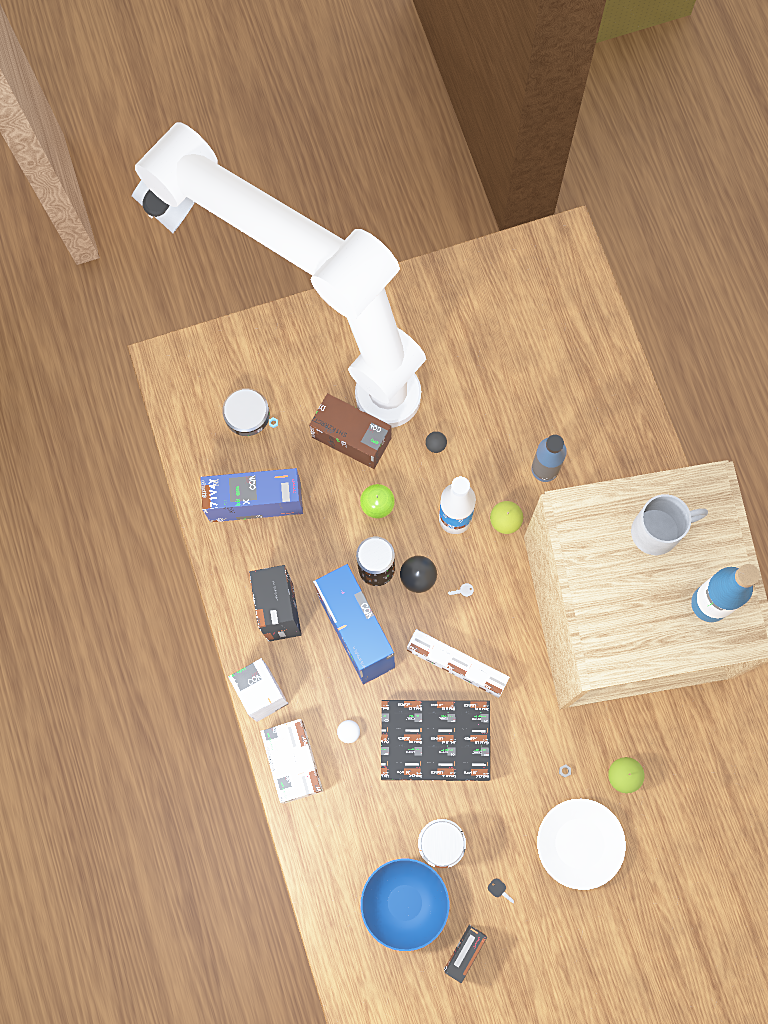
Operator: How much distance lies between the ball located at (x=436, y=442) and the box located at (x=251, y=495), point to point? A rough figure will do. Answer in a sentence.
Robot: They're about 1 foot apart.
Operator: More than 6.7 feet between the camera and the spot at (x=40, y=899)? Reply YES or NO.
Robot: YES
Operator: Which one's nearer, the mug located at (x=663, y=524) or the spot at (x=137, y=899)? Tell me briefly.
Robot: The mug located at (x=663, y=524), by the look of it.
